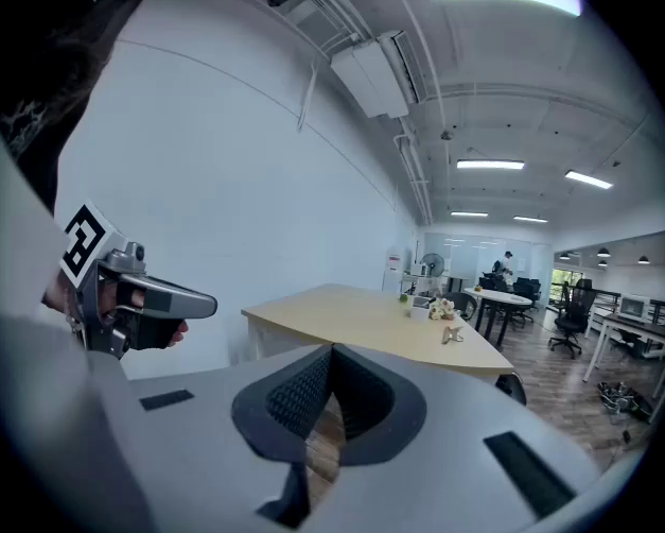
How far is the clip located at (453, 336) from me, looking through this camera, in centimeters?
Around 49.7 centimeters.
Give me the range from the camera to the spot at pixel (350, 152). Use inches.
Around 67.7 inches.
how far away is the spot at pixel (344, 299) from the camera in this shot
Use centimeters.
Around 99.8 centimeters.
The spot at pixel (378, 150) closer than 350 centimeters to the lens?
Yep.
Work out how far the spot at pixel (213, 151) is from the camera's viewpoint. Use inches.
Around 25.8 inches.
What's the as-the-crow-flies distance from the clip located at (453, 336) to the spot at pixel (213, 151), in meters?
Around 1.456 meters.
